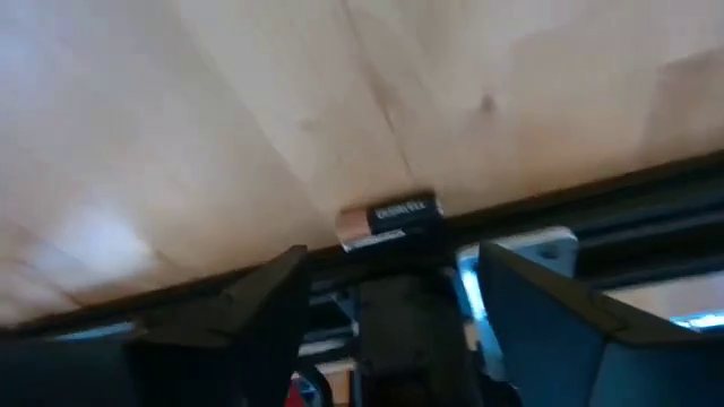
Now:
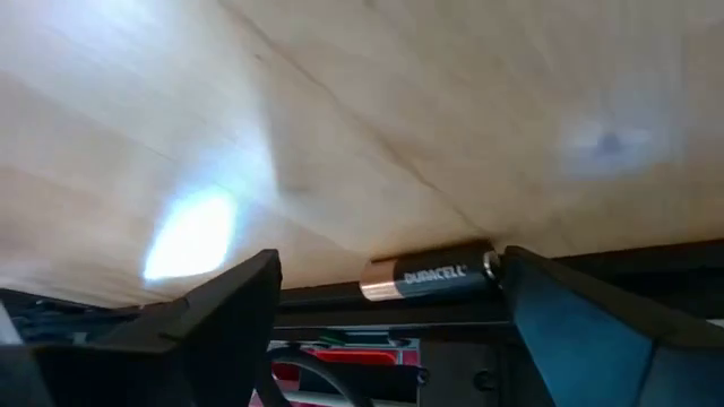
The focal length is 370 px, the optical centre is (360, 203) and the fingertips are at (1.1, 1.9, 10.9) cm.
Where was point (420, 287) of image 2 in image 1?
[386, 234]
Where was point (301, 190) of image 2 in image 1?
[312, 129]
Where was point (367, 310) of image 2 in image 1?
[328, 268]
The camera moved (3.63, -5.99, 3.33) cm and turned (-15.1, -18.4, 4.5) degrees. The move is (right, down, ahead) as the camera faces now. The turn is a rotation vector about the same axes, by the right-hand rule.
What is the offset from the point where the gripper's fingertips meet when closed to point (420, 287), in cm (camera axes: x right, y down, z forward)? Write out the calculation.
Match in image 1: (386, 234)
Lens distortion: small
Without the rotation = (386, 234) rotated by (15.1, 18.4, -4.5) degrees = (513, 126)
Parallax in y = 126 - 287 = -161 px
Pixels from centre = 126 - 203 = -77 px
Depth = (focal length * move down - pixels from centre * move ahead) / parallax = (370 * (-5.99) - (-77) * 3.33) / (-161) = (-2216.3 - (-256.41)) / (-161) = -1959.89 / (-161) = 12.2 cm
Right of the camera = (x - centre x) * depth / focal length = (420 - 360) * 12.2 / 370 = 2.0 cm
Down from the camera = (y - centre y) * depth / focal length = (287 - 203) * 12.2 / 370 = 2.8 cm
From the fingertips = (right, down, depth) - fingertips = (2.0, 2.8, 12.2) - (1.1, 1.9, 10.9) = (0.9, 0.9, 1.3) cm
Between the fingers? maybe
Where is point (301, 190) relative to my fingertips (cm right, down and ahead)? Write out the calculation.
Match in image 1: (312, 129)
Lens distortion: small
Without the rotation = (312, 129) rotated by (15.1, 18.4, -4.5) degrees = (423, 17)
Parallax in y = 17 - 190 = -173 px
Pixels from centre = 17 - 203 = -186 px
Depth = (focal length * move down - pixels from centre * move ahead) / parallax = (370 * (-5.99) - (-186) * 3.33) / (-173) = (-2216.3 - (-619.38)) / (-173) = -1596.92 / (-173) = 9.2 cm
Right of the camera = (x - centre x) * depth / focal length = (301 - 360) * 9.2 / 370 = -1.5 cm
Down from the camera = (y - centre y) * depth / focal length = (190 - 203) * 9.2 / 370 = -0.3 cm
From the fingertips = (right, down, depth) - fingertips = (-1.5, -0.3, 9.2) - (1.1, 1.9, 10.9) = (-2.6, -2.2, -1.7) cm
Between the fingers? no
